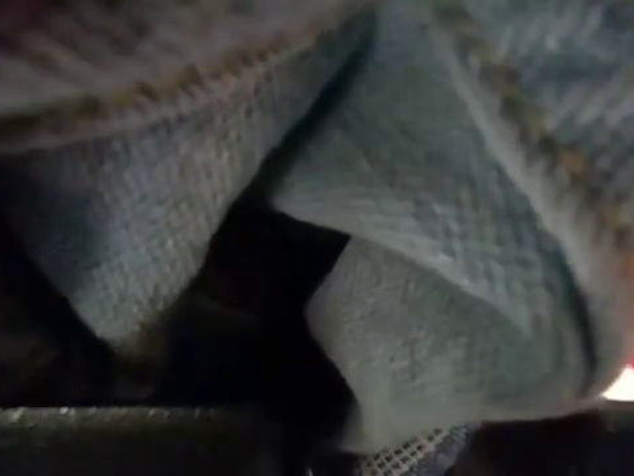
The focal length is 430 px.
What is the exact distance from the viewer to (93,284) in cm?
7.2

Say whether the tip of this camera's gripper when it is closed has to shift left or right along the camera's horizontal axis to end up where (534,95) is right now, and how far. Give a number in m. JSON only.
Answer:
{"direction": "right", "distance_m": 0.022}

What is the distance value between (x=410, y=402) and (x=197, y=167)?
51mm

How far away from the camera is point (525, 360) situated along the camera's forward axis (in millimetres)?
61

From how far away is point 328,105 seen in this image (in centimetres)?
6.9

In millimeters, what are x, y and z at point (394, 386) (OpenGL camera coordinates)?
(13, -25, -72)

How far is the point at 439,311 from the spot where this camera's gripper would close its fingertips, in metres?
0.045

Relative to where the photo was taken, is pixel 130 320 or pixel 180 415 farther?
pixel 130 320

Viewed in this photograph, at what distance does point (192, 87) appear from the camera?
2.42 inches

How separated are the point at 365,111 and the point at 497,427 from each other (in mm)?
49

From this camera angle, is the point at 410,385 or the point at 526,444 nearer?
the point at 526,444

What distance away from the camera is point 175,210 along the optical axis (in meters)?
0.068

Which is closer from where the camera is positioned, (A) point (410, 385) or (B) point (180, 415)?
(B) point (180, 415)

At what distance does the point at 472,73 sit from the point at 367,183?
0.021 meters

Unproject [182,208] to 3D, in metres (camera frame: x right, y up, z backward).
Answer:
(-0.021, 0.005, -0.068)

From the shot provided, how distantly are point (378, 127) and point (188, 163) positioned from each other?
3.0cm

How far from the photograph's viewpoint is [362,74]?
6.7cm

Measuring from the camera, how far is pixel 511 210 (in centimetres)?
6.0

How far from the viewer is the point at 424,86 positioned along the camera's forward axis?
6.3 centimetres

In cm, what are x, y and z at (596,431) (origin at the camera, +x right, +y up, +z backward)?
(2.5, -1.8, -3.9)

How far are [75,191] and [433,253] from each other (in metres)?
0.057

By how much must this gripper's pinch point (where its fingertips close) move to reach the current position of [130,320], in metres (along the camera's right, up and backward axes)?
(-0.040, 0.005, 0.036)

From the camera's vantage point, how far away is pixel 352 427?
7.6 cm

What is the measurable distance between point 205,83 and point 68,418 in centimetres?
4.6
